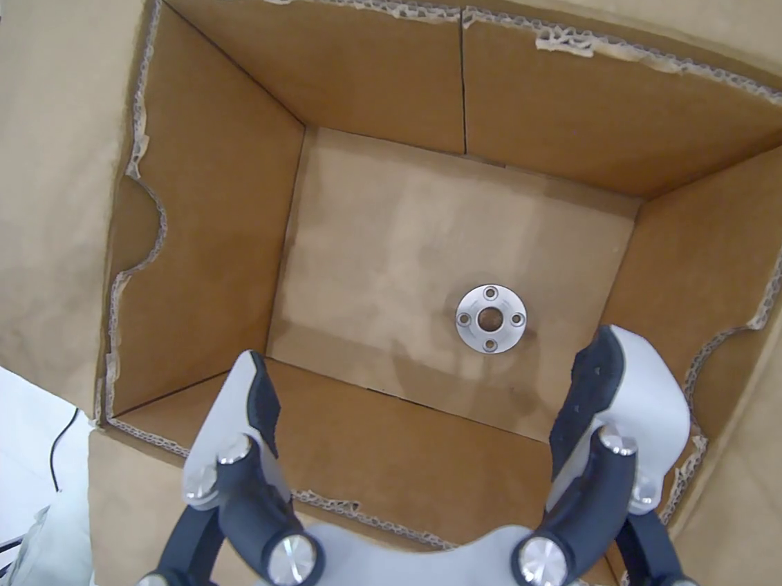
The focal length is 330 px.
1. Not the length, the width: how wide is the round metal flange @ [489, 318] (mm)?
~56mm
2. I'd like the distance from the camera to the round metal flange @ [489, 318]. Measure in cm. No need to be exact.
~27cm
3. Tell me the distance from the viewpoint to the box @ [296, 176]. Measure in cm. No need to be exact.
~29cm
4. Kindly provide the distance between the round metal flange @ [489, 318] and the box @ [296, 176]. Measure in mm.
~212mm
